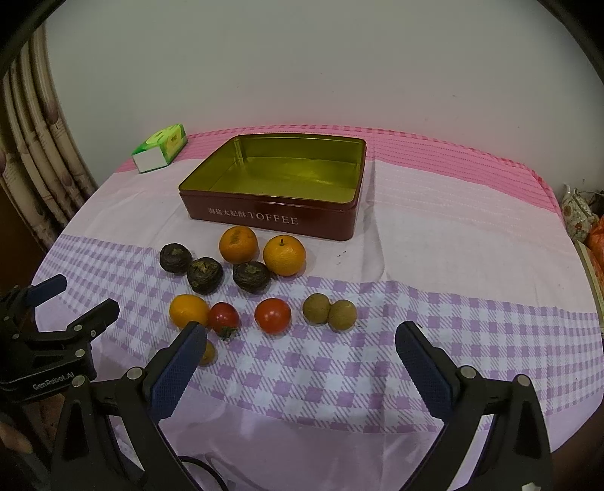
[INFO] lens-to-worktop seen at 453,226 distance (millimetres): 262
[INFO] the toffee tin seen at 341,217 depth (from camera) (millimetres): 236
[INFO] Distance (the worktop seen at 453,226, the toffee tin seen at 341,217) (millimetres): 164
[INFO] distance camera to pixel 370,130 (millimetres): 454
[INFO] pixel 401,74 depth value (millimetres): 344
